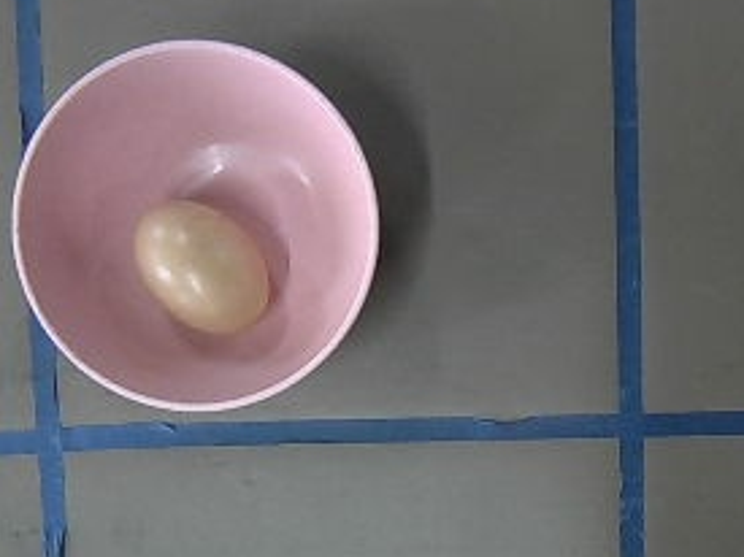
Let me know whether the pink bowl exceeds 300mm in width. Answer yes or no.
Answer: no
